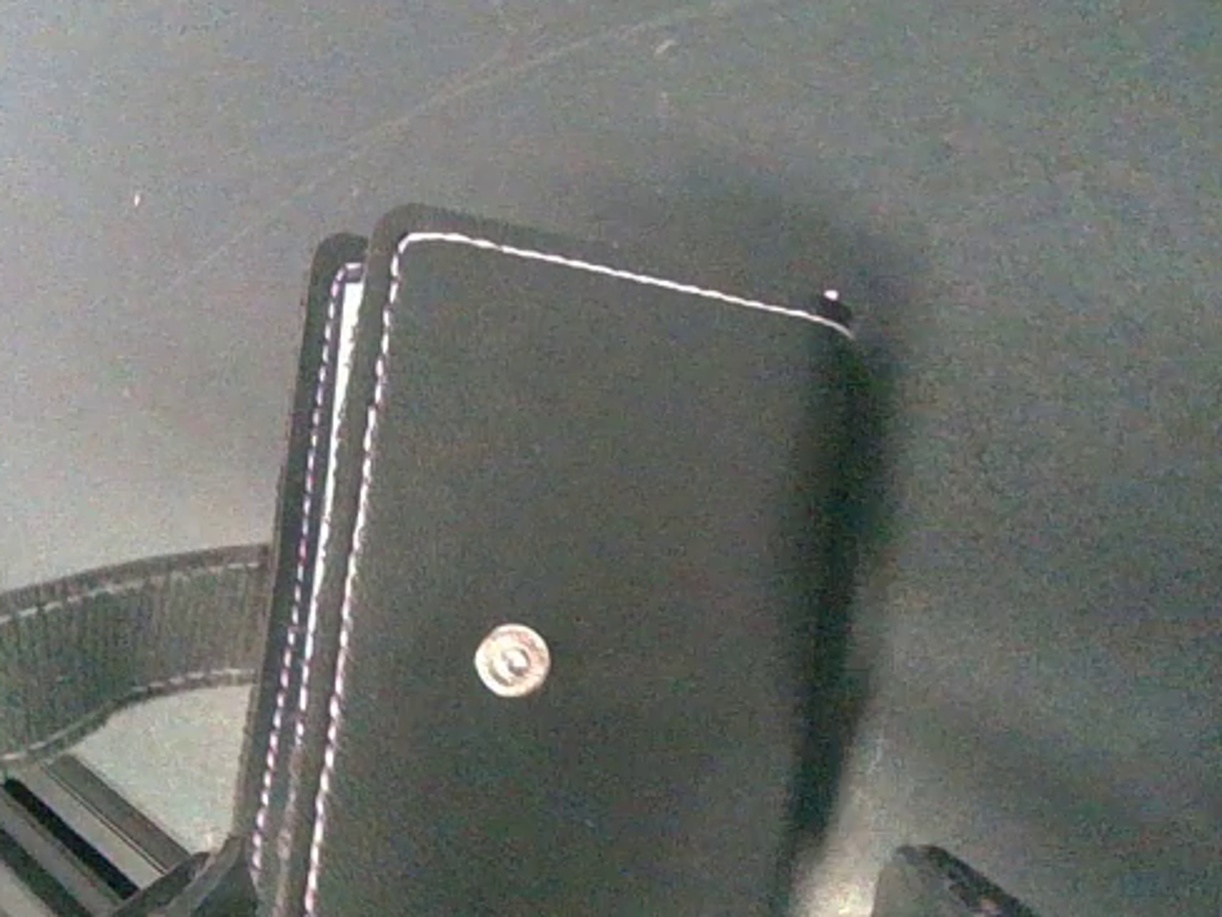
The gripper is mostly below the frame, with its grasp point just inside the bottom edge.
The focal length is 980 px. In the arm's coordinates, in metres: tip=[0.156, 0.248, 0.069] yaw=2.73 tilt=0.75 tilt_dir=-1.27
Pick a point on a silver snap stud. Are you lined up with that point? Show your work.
Silver snap stud: at (514, 665)
Spot straight below the gripper: (725, 833)
Error right in the picture ≈ -0.017 m
Error up in the picture ≈ 0.022 m
Picture right, in the arm's axes = (cos(yaw), sin(yaw)) = (cos(2.73), sin(2.73)) = (-0.916, 0.400)
Picture up, in the arm's axes = (-sin(yaw), cos(yaw)) = (-0.400, -0.916)
Move = error right × picture right + error up × picture up = -0.017 × (-0.916, 0.400) + 0.022 × (-0.400, -0.916) = (0.007, -0.027) m
Goal = tip + move = (0.156, 0.248) + (0.007, -0.027) = (0.163, 0.221) m
Distance to move = √(0.007² + (-0.027)²) = 0.028 m
Lined up (within 0.02 m)? 0.028 ≥ 0.02, so no
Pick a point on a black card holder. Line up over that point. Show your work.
Black card holder: at (574, 707)
Spot straight below the gripper: (725, 833)
Error right in the picture ≈ -0.013 m
Error up in the picture ≈ 0.017 m
Picture right, in the arm's axes = (cos(yaw), sin(yaw)) = (cos(2.73), sin(2.73)) = (-0.916, 0.400)
Picture up, in the arm's axes = (-sin(yaw), cos(yaw)) = (-0.400, -0.916)
Move = error right × picture right + error up × picture up = -0.013 × (-0.916, 0.400) + 0.017 × (-0.400, -0.916) = (0.005, -0.021) m
Goal = tip + move = (0.156, 0.248) + (0.005, -0.021) = (0.161, 0.227) m
Distance to move = √(0.005² + (-0.021)²) = 0.022 m
Lined up to begin with (within 0.02 m)? 0.022 ≥ 0.02, so no
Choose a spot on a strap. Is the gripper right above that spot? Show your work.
Strap: at (73, 657)
Spot straight below the gripper: (725, 833)
Error right in the picture ≈ -0.067 m
Error up in the picture ≈ 0.023 m
Picture right, in the arm's axes = (cos(yaw), sin(yaw)) = (cos(2.73), sin(2.73)) = (-0.916, 0.400)
Picture up, in the arm's axes = (-sin(yaw), cos(yaw)) = (-0.400, -0.916)
Move = error right × picture right + error up × picture up = -0.067 × (-0.916, 0.400) + 0.023 × (-0.400, -0.916) = (0.052, -0.048) m
Goal = tip + move = (0.156, 0.248) + (0.052, -0.048) = (0.208, 0.200) m
Distance to move = √(0.052² + (-0.048)²) = 0.071 m
Lined up (within 0.02 m)? 0.071 ≥ 0.02, so no
